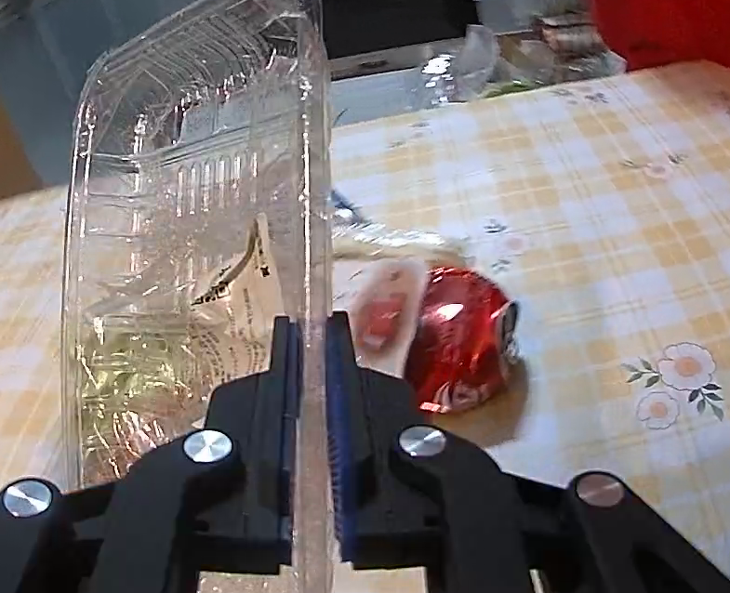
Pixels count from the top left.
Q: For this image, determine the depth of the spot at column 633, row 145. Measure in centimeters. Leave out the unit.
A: 50.3
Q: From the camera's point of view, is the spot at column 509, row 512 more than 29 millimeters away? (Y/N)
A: Y
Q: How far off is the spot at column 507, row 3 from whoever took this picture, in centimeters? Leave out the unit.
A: 146.1
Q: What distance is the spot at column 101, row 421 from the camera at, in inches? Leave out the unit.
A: 6.3
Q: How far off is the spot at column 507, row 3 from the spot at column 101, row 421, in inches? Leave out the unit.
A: 64.7
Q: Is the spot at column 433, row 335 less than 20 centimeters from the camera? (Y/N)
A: N
